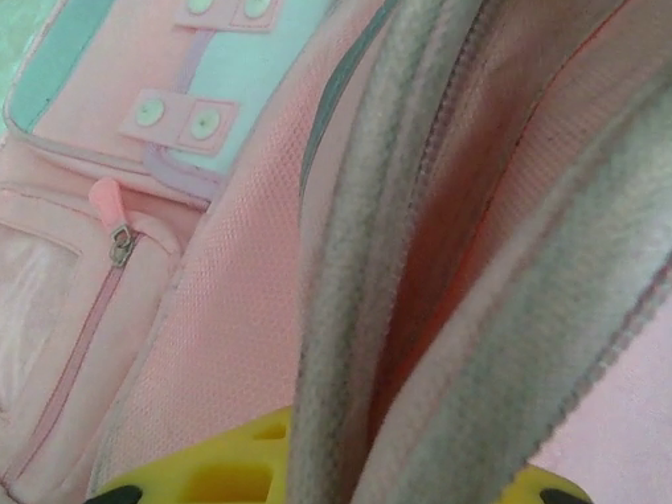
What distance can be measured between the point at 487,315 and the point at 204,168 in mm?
176

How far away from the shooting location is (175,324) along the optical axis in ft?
0.485

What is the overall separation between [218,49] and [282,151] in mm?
101

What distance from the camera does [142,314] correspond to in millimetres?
192

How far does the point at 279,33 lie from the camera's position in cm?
21.4

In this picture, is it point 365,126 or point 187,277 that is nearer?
point 365,126

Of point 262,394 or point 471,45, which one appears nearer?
point 471,45

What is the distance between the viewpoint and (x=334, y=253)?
0.060 m

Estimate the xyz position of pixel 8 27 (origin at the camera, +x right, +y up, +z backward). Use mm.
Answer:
(-252, 173, -393)

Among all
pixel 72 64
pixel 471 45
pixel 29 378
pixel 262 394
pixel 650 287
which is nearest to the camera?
pixel 650 287

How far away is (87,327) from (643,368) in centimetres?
19.8

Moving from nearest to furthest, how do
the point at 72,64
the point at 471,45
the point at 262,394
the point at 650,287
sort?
the point at 650,287 < the point at 471,45 < the point at 262,394 < the point at 72,64

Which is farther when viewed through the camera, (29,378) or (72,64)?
(72,64)

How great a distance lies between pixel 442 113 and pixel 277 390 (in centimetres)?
9.5

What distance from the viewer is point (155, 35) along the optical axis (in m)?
0.241

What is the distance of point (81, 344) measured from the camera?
19.9 cm

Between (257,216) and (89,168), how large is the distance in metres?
0.125

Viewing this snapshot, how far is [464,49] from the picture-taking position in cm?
6.3

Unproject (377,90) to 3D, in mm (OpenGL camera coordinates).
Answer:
(5, 19, -61)

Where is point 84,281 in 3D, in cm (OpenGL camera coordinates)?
(-10.1, -1.2, -20.7)

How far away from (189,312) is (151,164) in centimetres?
9.5

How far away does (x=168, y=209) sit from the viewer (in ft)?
0.695

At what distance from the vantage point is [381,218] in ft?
0.197
